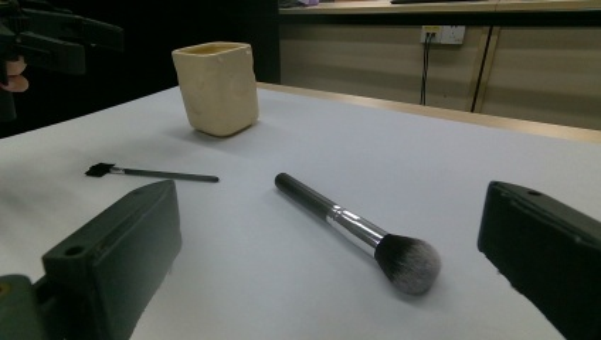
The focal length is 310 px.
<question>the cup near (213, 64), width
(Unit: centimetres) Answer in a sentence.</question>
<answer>The cup near (213, 64) is approximately 9.9 cm in width.</answer>
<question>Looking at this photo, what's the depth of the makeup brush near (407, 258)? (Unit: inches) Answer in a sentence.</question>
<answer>Relative to the camera, the makeup brush near (407, 258) sits at a depth of 7.3 in.</answer>
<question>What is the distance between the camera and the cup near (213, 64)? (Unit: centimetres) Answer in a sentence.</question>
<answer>The camera is separated from the cup near (213, 64) by 36.3 cm.</answer>
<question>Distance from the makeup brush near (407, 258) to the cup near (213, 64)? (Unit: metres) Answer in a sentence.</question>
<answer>The cup near (213, 64) and the makeup brush near (407, 258) are 0.301 m apart.</answer>
